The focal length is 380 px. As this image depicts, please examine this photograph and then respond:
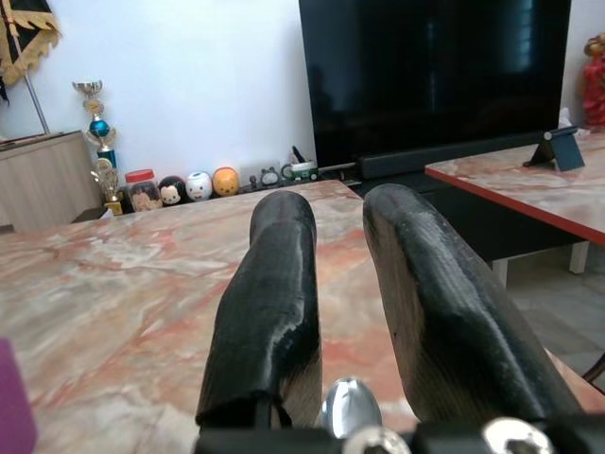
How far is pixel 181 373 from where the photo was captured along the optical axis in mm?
345

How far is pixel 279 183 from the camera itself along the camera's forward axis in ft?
5.178

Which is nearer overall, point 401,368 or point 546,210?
point 401,368

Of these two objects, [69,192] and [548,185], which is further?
[69,192]

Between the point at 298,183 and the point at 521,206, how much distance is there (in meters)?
1.008

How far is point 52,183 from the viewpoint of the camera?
1.157 meters

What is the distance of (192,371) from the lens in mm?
345

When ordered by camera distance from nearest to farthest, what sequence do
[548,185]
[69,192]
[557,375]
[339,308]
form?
1. [557,375]
2. [339,308]
3. [548,185]
4. [69,192]

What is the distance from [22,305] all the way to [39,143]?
0.813 metres

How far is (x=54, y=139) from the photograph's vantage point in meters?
1.224

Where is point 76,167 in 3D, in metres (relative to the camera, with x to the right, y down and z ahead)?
(-0.789, -0.200, 1.333)

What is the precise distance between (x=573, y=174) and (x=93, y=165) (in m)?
1.508

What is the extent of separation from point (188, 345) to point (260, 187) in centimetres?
121.8

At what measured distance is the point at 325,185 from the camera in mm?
906

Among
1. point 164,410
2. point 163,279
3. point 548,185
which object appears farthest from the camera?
point 548,185

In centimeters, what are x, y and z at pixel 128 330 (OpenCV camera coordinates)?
(-19.2, 11.7, 42.3)

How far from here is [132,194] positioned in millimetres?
1414

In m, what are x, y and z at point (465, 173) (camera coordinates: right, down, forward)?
(0.361, -0.114, 0.842)

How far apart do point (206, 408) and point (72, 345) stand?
0.428 meters

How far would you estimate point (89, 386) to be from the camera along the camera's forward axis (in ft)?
1.127

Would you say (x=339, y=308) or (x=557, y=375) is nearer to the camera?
(x=557, y=375)

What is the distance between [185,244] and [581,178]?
72.8cm

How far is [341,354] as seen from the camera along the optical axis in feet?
1.118
